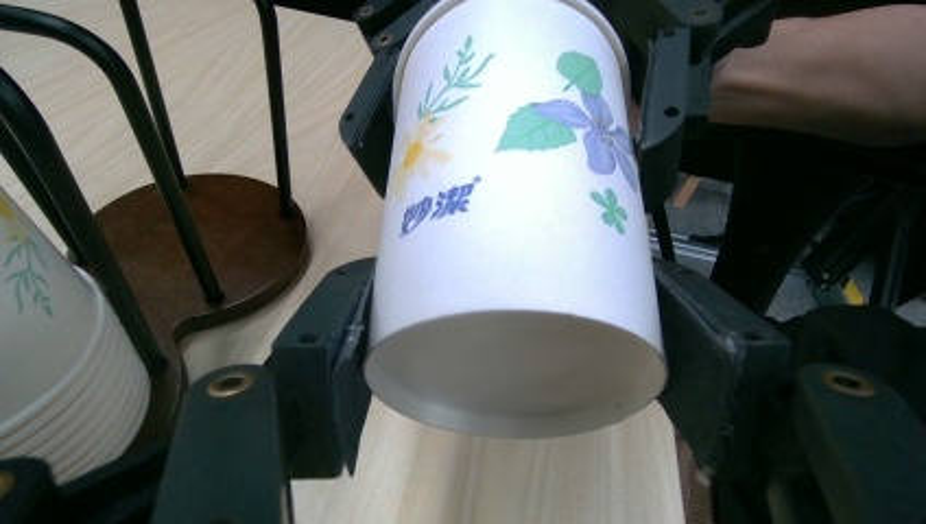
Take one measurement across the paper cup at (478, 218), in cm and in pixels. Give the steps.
Real size ≈ 4.4 cm
Edge pixels: (385, 218), (645, 218)
Size in the image = 645 − 385 = 260 px
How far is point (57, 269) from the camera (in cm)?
13.1
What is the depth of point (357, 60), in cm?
44.1
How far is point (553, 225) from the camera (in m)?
0.066
